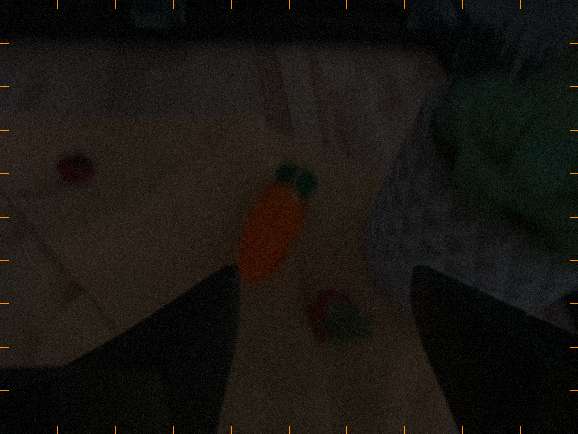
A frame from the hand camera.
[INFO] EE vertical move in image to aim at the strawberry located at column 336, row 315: Down
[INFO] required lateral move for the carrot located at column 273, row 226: Left
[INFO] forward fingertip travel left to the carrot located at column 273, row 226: 14.7 centimetres
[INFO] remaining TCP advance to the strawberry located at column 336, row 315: 11.3 centimetres
